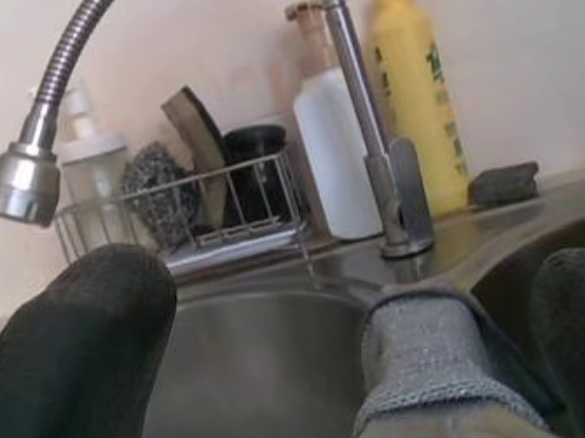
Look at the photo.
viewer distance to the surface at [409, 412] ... 11.3 inches
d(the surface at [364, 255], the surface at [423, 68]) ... 6.1 inches
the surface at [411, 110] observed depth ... 22.0 inches
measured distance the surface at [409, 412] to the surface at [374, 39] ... 14.0 inches
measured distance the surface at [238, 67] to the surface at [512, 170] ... 9.7 inches
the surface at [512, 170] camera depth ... 22.5 inches
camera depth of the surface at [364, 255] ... 20.9 inches
